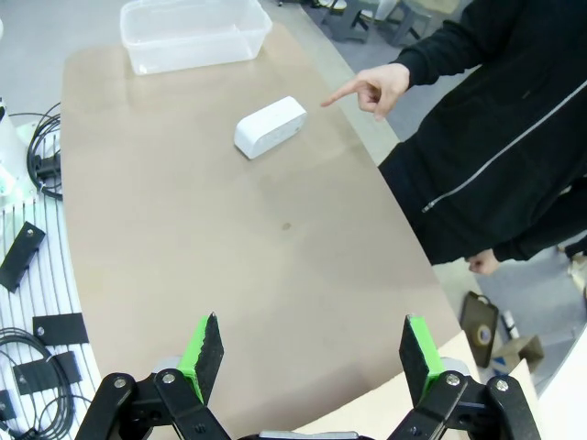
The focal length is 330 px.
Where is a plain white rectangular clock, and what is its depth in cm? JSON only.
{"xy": [270, 126], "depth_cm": 55.1}
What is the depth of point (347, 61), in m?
2.234
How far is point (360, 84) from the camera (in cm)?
52.4
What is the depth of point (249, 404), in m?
0.427
